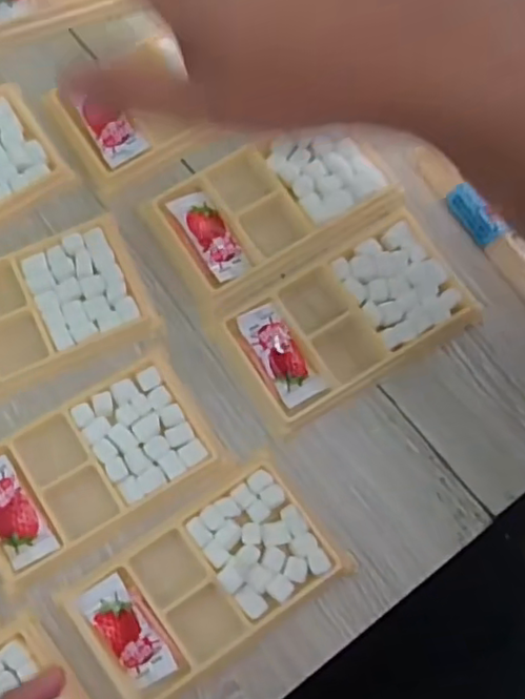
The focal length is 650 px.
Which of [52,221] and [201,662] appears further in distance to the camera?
[52,221]

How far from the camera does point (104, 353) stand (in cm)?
35.9

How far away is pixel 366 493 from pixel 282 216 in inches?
6.55

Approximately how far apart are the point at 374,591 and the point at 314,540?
0.143 ft

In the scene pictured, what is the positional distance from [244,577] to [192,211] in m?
0.207

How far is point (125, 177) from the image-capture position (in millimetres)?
388

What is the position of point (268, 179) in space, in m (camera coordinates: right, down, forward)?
(0.000, -0.096, 0.401)

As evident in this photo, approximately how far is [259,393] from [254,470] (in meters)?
0.043

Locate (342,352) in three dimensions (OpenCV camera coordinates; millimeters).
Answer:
(41, 5, 376)

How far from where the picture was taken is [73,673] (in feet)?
1.008

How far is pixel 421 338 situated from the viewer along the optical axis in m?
0.383

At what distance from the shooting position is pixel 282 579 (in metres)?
0.328

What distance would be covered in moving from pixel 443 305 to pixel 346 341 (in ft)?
0.192

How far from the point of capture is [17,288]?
35.6 centimetres

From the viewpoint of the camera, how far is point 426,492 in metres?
0.364

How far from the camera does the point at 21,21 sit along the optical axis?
0.409 metres

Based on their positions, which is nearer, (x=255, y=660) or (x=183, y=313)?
(x=255, y=660)

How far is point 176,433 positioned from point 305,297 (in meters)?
0.109

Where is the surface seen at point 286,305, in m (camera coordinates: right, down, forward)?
(0.011, -0.022, 0.385)

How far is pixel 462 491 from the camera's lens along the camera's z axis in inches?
14.42
